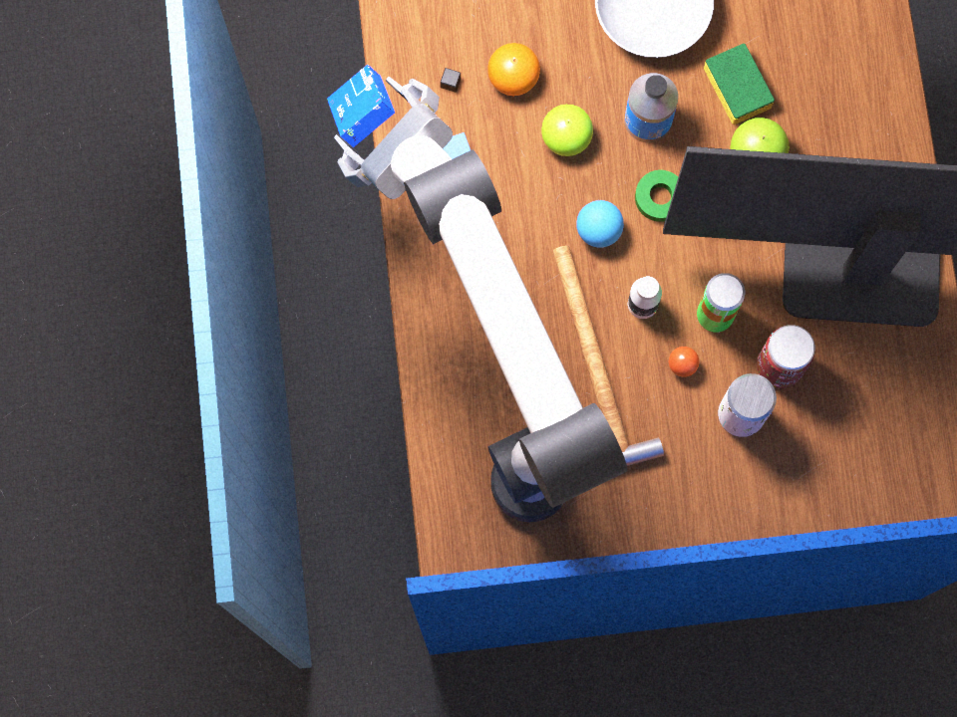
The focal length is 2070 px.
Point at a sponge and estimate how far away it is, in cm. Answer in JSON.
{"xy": [739, 84], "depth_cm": 296.7}
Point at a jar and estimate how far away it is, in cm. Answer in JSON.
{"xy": [786, 356], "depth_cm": 279.4}
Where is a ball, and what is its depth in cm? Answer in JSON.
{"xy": [684, 361], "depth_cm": 287.0}
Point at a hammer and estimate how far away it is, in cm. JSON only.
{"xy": [597, 361], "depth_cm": 288.7}
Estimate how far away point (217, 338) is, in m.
2.518
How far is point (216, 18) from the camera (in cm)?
299.4
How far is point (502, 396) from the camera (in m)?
2.903
